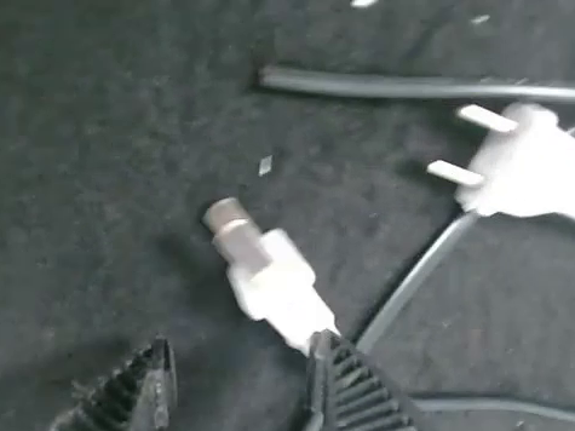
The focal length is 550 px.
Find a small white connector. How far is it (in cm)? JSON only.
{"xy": [268, 276], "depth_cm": 11.7}
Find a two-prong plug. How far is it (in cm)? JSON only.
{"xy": [532, 170], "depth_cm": 12.0}
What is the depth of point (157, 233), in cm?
11.9
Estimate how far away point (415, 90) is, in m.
0.12
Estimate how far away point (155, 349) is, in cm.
12.3
